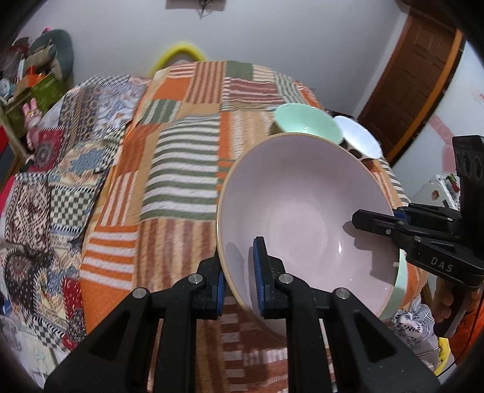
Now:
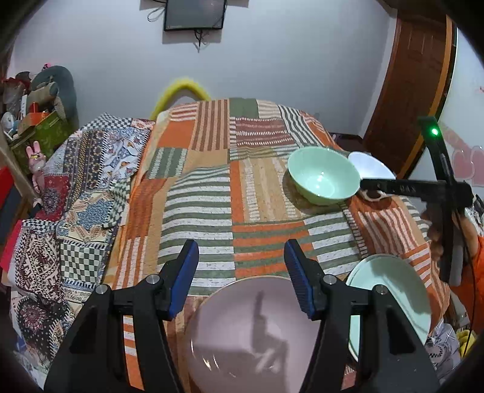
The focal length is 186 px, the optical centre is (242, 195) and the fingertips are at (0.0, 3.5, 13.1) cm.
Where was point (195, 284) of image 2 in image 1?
[179, 209]
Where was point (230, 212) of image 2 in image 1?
[217, 149]
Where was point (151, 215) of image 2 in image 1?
[142, 153]
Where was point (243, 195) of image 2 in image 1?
[230, 137]
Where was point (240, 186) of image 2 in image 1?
[229, 130]
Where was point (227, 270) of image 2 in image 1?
[209, 198]
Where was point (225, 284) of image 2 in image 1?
[207, 210]
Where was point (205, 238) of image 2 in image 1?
[191, 170]
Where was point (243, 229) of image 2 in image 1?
[228, 164]
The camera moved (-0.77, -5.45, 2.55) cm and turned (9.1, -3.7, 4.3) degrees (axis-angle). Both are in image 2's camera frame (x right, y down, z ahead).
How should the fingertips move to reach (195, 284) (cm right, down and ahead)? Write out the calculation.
Same point in image 1: (179, 209)
Lens distortion: too large to triangulate
Depth ≈ 21.9 cm
Right of the camera ≈ -6.2 cm
Down from the camera ≈ 11.8 cm
Offset = (right, down, depth) − fingertips = (-6.2, 11.8, 21.9) − (0.0, 3.5, 13.1) = (-6.2, 8.3, 8.8) cm
Is that point where the fingertips would close? no
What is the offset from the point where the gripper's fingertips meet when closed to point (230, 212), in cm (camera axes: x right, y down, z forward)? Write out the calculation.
Same point in image 1: (217, 149)
Lens distortion: small
Without the rotation = (217, 149) rotated by (-9.1, 3.7, -4.3) degrees = (227, 181)
Disparity in y = 181 − 212 = -31 px
Pixels from centre = 181 − 195 = -14 px
Depth = (focal length × move down − pixels from centre × move ahead) / disparity = (186 × (-5.45) − (-14) × 2.55) / (-31) = (-1013.7 − (-35.7)) / (-31) = -978 / (-31) = 31.5 cm
Right of the camera = (x − centre x) × depth / focal length = (230 − 242) × 31.5 / 186 = -2.0 cm
Down from the camera = (y − centre y) × depth / focal length = (212 − 195) × 31.5 / 186 = 2.9 cm
Offset = (right, down, depth) − fingertips = (-2.0, 2.9, 31.5) − (0.0, 3.5, 13.1) = (-2.0, -0.6, 18.4) cm
Is that point where the fingertips would close? no
